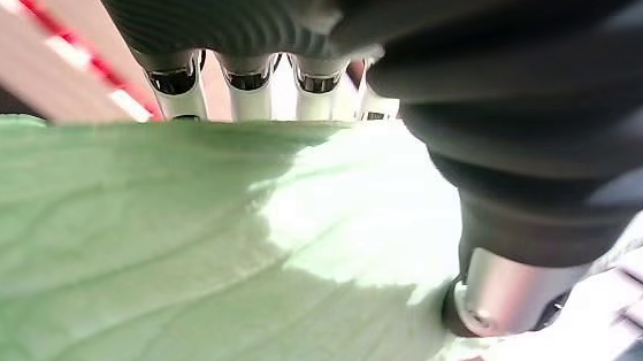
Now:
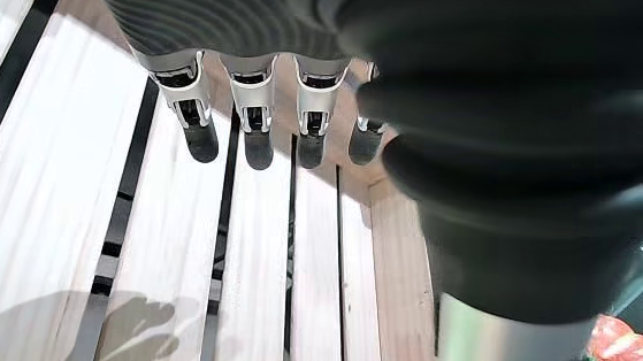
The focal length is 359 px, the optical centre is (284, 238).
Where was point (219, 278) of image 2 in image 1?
out of view
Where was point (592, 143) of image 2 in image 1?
on the gripper
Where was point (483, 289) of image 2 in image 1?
on the gripper
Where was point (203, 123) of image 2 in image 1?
moved
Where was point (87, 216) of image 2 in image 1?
out of view
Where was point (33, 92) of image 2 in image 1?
out of view
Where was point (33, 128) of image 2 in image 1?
out of view
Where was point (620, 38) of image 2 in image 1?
on the gripper
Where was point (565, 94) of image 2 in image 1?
on the gripper
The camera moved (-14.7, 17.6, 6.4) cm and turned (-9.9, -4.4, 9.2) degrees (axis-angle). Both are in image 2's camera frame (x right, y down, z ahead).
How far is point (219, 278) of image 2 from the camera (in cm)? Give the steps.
Match in image 1: out of view, so can't triangulate
Depth by eye ≈ 28.0 cm
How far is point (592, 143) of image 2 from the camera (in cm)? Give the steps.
Match in image 1: it moves with the camera, so can't triangulate
Depth by eye ≈ 5.3 cm
